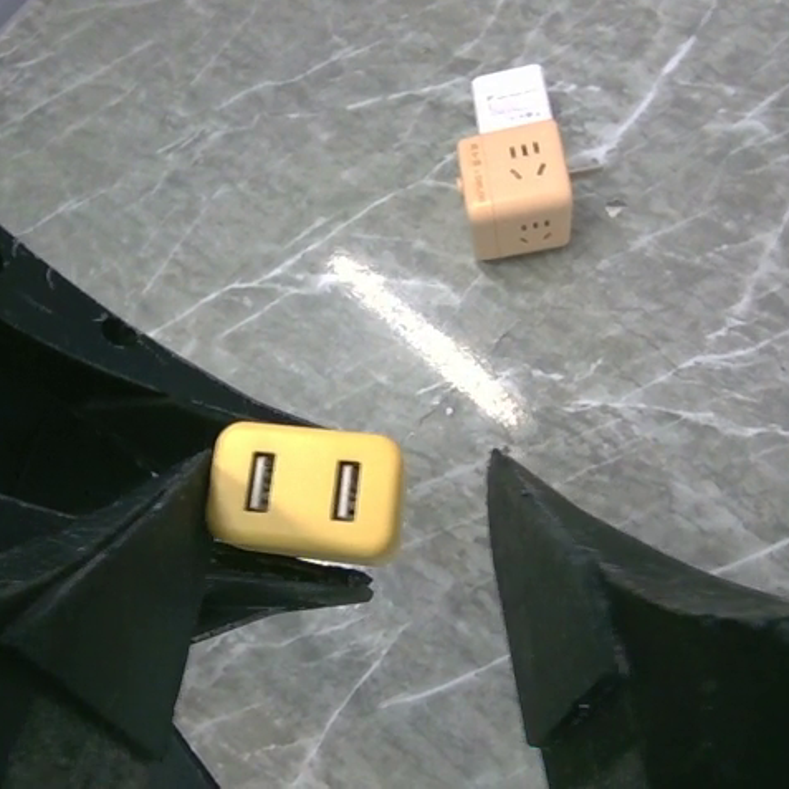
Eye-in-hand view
### Which way would a fan aimed from the charger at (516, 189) at the yellow plug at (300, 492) push the air, left or right as seen by the camera?
left

### Trimming the image upward from its lower edge, which of the yellow plug or the charger is the last to be trimmed off?
the charger

### If this photo were converted to a disparity image with closer points shown lighter, which would be darker, the charger or the yellow plug?
the charger

### Which direction, left or right as seen in the image, should the yellow plug be nudged to get it farther from the charger?
left

### Compared with the charger, does the yellow plug have more room between it and the photo's top edge?
yes

### If the charger were picked up and set down right beside the yellow plug, would it have moved mostly toward the camera or away from the camera?
toward the camera

